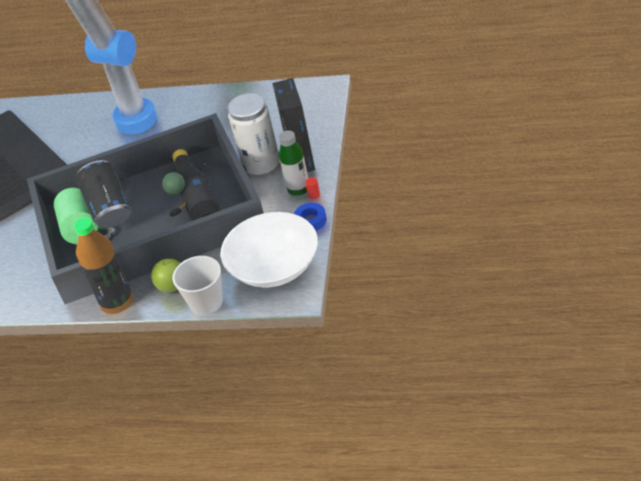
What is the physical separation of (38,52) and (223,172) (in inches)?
73.42

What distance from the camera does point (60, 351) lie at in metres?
2.680

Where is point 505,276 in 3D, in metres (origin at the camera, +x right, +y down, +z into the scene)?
(0.465, 0.090, 2.631)

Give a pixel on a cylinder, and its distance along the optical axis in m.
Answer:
(312, 187), 1.995 m

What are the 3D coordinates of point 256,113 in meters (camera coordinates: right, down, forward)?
(-0.121, -0.242, 1.988)

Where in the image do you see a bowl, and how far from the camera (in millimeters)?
(269, 249), 1930 millimeters

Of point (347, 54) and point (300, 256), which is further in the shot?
point (347, 54)

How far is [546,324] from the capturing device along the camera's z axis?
250.3cm

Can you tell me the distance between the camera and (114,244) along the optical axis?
2.006 m

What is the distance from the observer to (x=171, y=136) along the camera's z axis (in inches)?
83.33

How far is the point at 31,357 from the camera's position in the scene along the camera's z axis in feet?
8.792

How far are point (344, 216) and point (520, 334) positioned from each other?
62.9 centimetres

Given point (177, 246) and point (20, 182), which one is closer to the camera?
point (177, 246)

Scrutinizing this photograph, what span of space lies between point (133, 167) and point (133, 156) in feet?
0.085

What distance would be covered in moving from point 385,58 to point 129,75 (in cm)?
135.6

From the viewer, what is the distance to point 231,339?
2621mm

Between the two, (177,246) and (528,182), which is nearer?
(177,246)

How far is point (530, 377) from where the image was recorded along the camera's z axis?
240.2cm

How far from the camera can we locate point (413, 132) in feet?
10.108
